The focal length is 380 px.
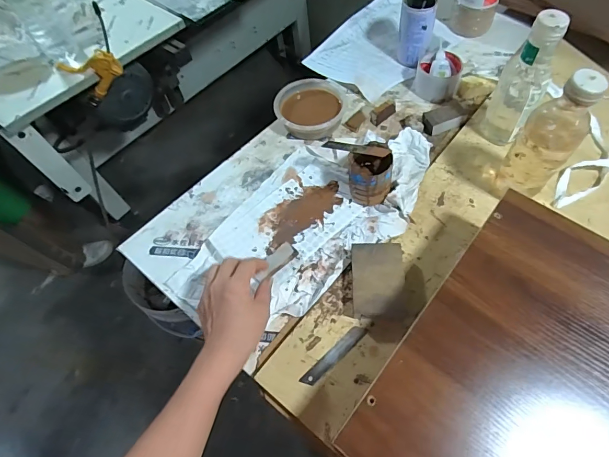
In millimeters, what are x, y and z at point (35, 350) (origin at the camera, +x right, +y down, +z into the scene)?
(-956, 438, 1469)

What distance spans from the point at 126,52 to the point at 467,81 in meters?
0.70

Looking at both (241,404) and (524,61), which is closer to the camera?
(524,61)

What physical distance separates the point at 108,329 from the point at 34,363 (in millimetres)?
260

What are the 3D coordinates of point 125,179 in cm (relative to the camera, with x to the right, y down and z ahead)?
(-80.0, -22.1, 181.5)

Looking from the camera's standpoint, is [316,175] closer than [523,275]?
No

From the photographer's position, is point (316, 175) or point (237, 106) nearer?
point (316, 175)

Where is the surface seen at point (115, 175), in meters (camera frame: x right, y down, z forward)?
(-0.829, -0.233, 1.785)

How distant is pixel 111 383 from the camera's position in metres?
1.31

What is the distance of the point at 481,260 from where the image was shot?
0.41 metres

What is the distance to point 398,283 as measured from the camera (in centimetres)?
48.7

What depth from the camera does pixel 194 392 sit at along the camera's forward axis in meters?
0.40

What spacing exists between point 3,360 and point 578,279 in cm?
177.8

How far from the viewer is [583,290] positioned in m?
0.37

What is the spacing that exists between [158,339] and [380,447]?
46.66 inches

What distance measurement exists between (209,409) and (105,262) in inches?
55.67

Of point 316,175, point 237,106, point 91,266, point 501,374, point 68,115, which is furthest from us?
point 237,106

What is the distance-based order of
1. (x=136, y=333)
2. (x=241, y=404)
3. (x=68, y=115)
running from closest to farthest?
(x=68, y=115), (x=241, y=404), (x=136, y=333)

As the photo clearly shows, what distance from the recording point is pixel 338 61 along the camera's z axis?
0.78 meters

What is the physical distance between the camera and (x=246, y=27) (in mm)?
1588

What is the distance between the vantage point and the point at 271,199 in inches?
24.37

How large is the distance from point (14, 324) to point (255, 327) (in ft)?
4.96

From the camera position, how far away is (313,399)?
45.2 centimetres
